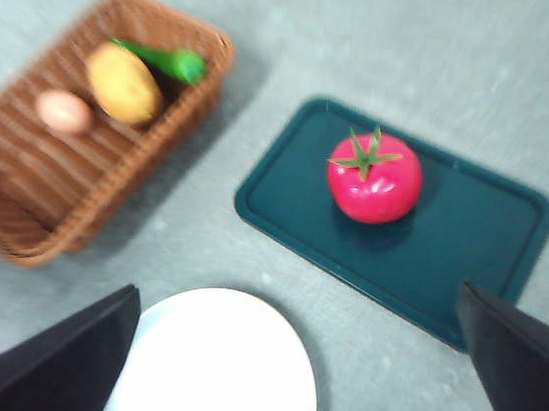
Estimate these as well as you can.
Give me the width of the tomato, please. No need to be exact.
About 0.08 m across.
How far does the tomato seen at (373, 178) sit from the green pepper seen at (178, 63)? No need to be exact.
Looks like 0.22 m.
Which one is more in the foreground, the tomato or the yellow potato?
The tomato is closer to the camera.
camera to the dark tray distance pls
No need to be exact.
I'd say 0.39 m.
